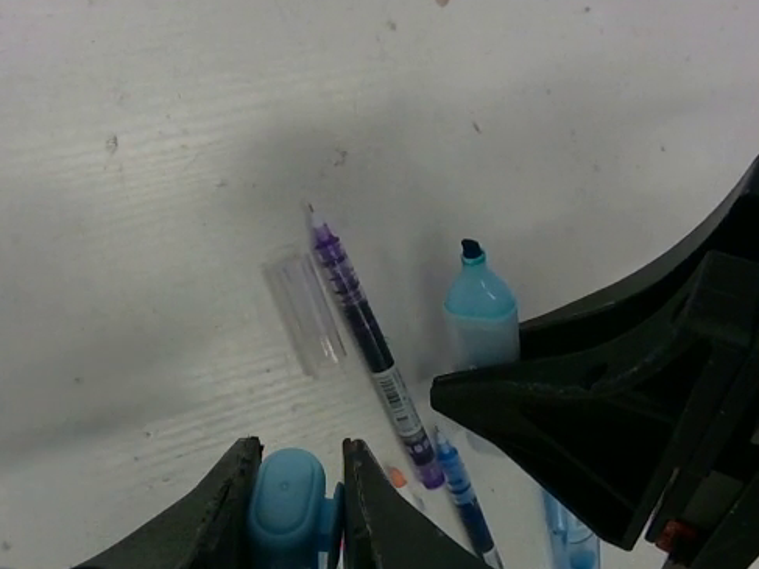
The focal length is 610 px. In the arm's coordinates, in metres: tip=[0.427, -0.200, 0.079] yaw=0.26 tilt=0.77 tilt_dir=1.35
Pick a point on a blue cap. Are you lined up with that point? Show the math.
Blue cap: at (293, 524)
Going straight down, the gripper lands at: (237, 384)
Gap right in the picture ≈ -0.017 m (as if seen from straight overhead; perspective puts the point's pixel right of the landing spot)
Gap up in the picture ≈ -0.002 m
Picture right, in the arm's axes = (cos(yaw), sin(yaw)) = (cos(0.26), sin(0.26)) = (0.966, 0.257)
Picture up, in the arm's axes = (-sin(yaw), cos(yaw)) = (-0.257, 0.966)
Move = gap right × picture right + gap up × picture up = -0.017 × (0.966, 0.257) + (-0.002) × (-0.257, 0.966) = (-0.016, -0.006) m
Goal = tip + move = (0.427, -0.200) + (-0.016, -0.006) = (0.411, -0.206) m
Length of the move = √((-0.016)² + (-0.006)²) = 0.017 m
Lined up (within 0.02 m)? 0.017 < 0.02, so yes
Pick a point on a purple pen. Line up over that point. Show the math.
Purple pen: at (328, 248)
Going straight down, the gripper lands at: (237, 384)
Gap right in the picture ≈ 0.030 m
Gap up in the picture ≈ 0.046 m
Picture right, in the arm's axes = (cos(yaw), sin(yaw)) = (cos(0.26), sin(0.26)) = (0.966, 0.257)
Picture up, in the arm's axes = (-sin(yaw), cos(yaw)) = (-0.257, 0.966)
Move = gap right × picture right + gap up × picture up = 0.030 × (0.966, 0.257) + 0.046 × (-0.257, 0.966) = (0.017, 0.052) m
Goal = tip + move = (0.427, -0.200) + (0.017, 0.052) = (0.444, -0.148) m
Length of the move = √(0.017² + 0.052²) = 0.055 m
Already lined up (within 0.02 m)? 0.055 ≥ 0.02, so no
